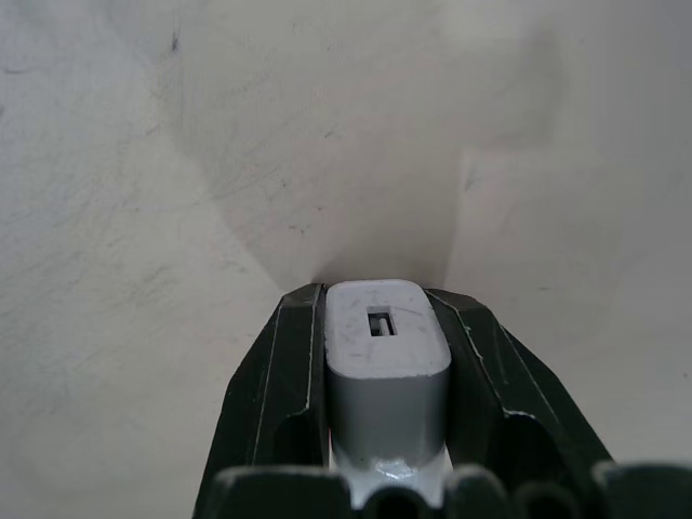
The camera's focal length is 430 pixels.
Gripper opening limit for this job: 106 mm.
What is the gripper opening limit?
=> 106 mm
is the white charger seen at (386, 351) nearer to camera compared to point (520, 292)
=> Yes
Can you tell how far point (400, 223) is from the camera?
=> About 9.5 cm
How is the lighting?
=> The lighting is soft and somewhat dim, with a faint shadow on the surface.
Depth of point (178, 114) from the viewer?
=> About 8.5 cm
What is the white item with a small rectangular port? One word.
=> Charger
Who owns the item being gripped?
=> Can't tell from the photo.
